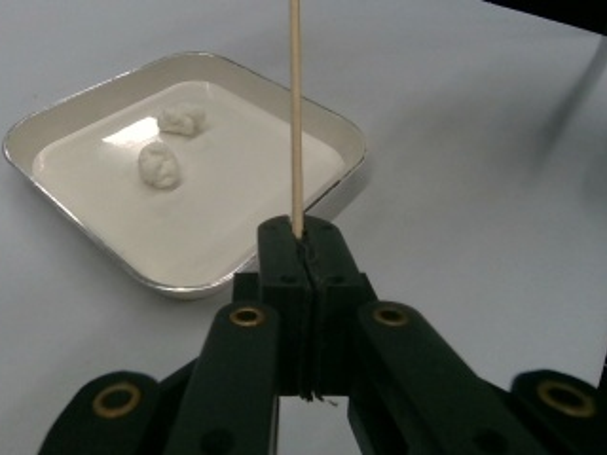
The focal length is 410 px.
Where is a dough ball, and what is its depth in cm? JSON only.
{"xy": [158, 165], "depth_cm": 20.6}
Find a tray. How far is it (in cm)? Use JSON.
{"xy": [177, 232], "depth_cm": 19.6}
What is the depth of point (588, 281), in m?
0.195
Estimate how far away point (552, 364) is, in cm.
16.6
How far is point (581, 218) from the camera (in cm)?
22.3
